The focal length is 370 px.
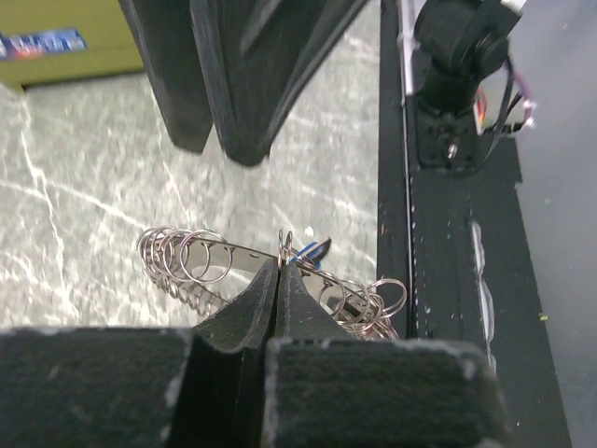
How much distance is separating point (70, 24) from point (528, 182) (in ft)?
1.850

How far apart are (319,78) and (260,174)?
17.3 centimetres

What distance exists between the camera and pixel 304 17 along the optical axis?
0.379ft

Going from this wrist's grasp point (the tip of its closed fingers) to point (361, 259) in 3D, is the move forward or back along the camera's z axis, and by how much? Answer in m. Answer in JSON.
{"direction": "forward", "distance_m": 0.229}

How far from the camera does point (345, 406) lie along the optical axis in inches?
1.17

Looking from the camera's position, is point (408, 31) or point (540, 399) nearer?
point (540, 399)

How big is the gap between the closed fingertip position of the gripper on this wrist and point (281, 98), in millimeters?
67

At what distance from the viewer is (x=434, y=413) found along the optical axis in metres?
0.029

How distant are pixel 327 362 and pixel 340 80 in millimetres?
516

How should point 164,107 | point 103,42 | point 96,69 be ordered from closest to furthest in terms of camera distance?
point 164,107 → point 103,42 → point 96,69

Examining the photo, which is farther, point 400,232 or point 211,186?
point 211,186

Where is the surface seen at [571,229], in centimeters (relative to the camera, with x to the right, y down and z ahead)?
(28.3, 0.3, 37.3)

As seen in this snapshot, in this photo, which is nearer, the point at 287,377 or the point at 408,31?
the point at 287,377

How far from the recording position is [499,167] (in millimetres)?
412

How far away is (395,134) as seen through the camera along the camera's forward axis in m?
0.455

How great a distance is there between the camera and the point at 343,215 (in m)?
0.404

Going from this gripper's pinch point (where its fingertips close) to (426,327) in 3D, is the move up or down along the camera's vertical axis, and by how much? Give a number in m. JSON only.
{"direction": "down", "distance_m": 0.077}

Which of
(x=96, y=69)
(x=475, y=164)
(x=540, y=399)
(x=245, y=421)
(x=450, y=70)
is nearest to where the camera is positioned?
(x=245, y=421)

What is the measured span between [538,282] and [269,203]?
286mm

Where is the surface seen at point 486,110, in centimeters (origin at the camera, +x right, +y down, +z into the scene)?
(23.9, -14.6, 45.7)

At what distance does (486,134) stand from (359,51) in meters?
0.217

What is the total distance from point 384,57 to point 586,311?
395 millimetres

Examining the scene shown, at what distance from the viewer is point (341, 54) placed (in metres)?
0.523

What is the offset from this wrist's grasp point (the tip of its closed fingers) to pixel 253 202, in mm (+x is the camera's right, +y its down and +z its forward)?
(-45, -45, 270)

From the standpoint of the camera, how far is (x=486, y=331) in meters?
0.333

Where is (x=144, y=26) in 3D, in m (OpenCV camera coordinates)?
(-0.057, -0.074, 0.134)

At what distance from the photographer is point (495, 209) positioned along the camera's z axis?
38.8 centimetres
